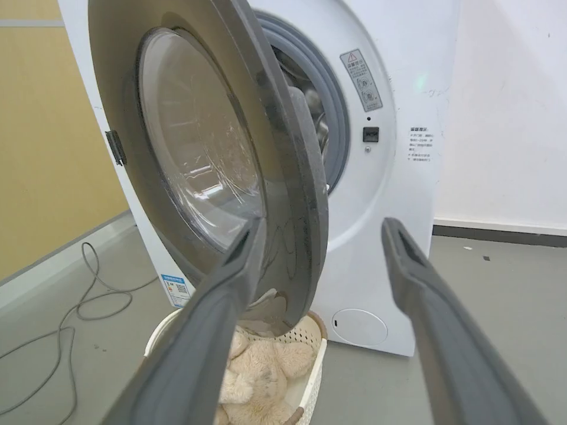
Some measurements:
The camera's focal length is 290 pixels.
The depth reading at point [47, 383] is 27.0 inches.
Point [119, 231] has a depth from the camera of 50.0 inches.
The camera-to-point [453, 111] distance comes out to 29.8 inches.
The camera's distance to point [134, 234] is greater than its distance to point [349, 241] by 30.8 inches.
